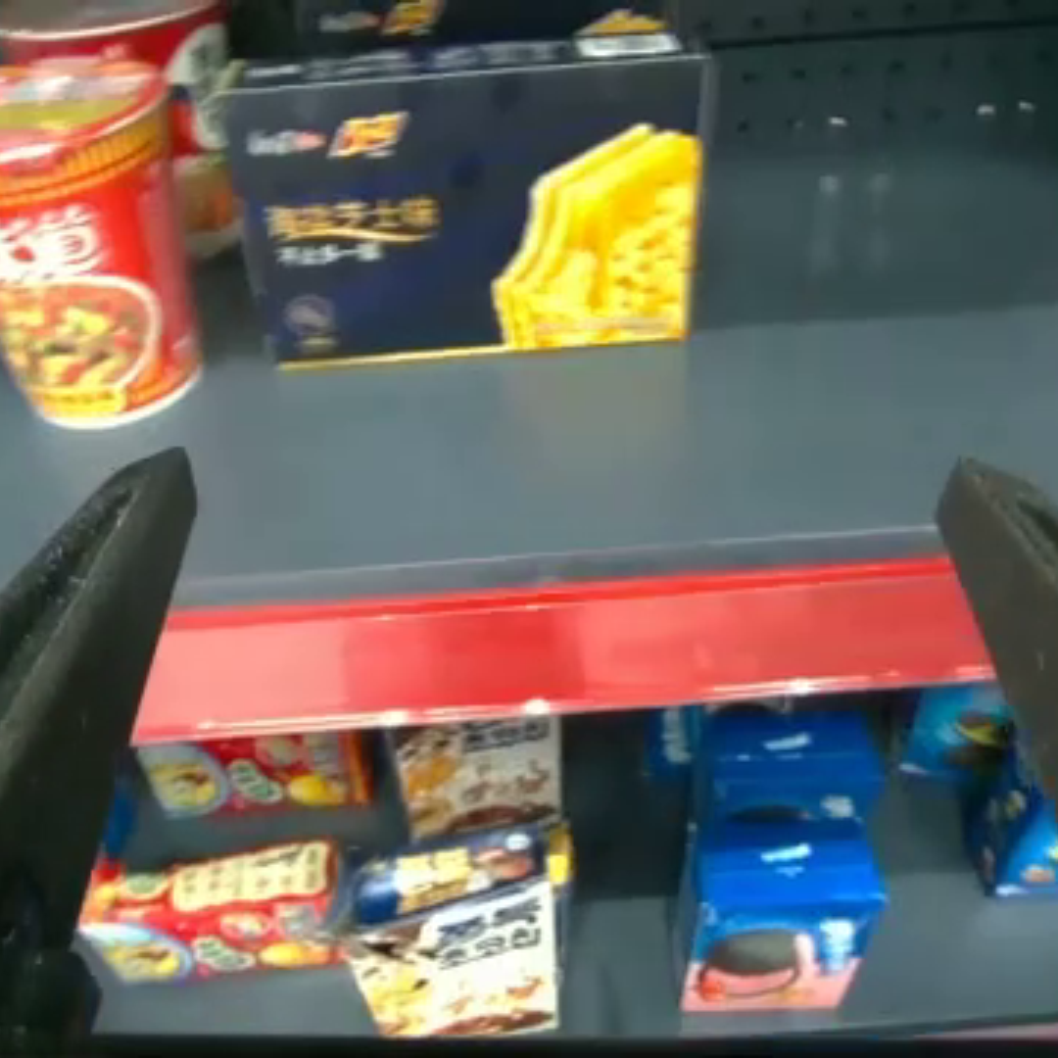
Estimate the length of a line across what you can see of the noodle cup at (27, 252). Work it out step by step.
Actual span ≈ 12.0 cm
Edges: (5, 66), (48, 419)
Span in the image = √((48 − 5)² + (419 − 66)²) = 356 px
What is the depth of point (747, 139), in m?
0.471
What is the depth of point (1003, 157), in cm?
46.9
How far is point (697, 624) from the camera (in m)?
0.272
